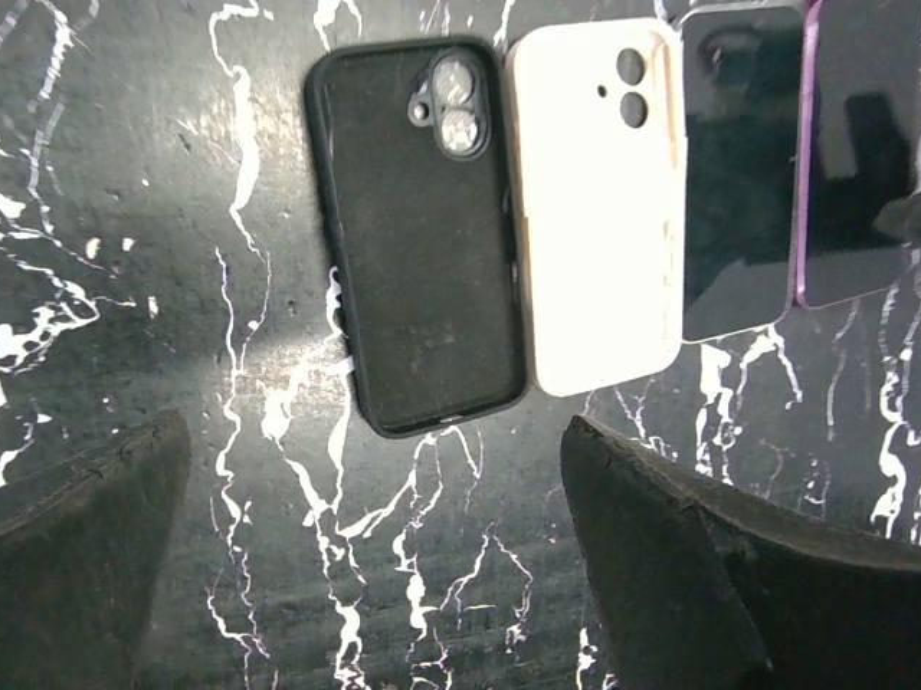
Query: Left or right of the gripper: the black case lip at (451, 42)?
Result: Looks like right.
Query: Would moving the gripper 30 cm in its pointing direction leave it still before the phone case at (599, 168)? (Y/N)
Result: N
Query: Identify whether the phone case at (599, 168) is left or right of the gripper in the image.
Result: I'd say right.
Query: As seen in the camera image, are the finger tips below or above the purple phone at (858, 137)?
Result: In the camera image, the finger tips are below the purple phone at (858, 137).
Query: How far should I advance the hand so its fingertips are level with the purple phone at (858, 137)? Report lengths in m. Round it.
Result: I'd say 0.20 m.
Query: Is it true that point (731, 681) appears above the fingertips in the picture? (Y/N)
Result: N.
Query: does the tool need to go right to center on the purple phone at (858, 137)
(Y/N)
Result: Y
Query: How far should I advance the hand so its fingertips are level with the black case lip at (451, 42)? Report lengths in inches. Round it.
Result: The black case lip at (451, 42): 6 in.
